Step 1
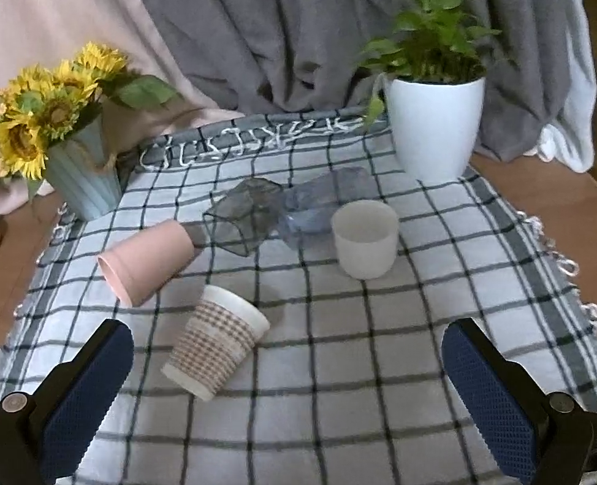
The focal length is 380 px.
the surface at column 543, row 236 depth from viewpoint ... 39.7 cm.
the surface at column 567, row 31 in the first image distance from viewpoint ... 39.2 cm.
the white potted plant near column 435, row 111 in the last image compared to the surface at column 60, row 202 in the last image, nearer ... The white potted plant near column 435, row 111 in the last image.
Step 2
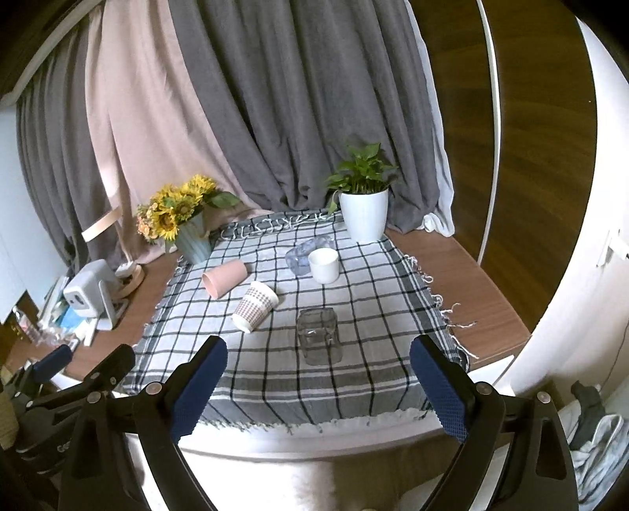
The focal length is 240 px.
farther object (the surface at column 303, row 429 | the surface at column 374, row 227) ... The surface at column 374, row 227.
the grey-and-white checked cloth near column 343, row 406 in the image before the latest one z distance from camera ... 30.4 cm.
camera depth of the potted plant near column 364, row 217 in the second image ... 62.7 cm.
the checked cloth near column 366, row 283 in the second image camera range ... 54.5 cm.
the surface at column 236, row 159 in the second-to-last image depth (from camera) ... 63.0 cm.
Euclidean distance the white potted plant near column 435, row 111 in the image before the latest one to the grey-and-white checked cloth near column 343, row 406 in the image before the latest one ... 34.5 cm.
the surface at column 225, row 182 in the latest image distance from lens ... 74.1 cm.
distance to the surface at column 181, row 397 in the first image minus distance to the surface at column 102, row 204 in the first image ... -23.7 cm.
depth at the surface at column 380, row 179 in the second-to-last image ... 53.1 cm.
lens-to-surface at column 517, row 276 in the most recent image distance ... 38.6 cm.
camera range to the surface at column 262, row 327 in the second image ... 48.3 cm.
